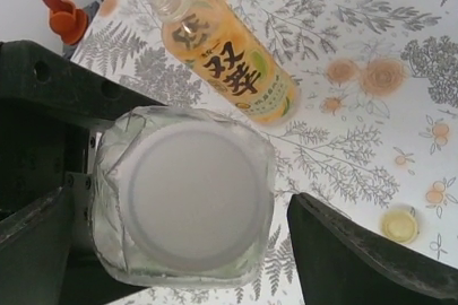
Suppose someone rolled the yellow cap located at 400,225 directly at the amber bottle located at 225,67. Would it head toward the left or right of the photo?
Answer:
left
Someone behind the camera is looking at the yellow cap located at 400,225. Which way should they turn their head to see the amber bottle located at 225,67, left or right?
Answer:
left
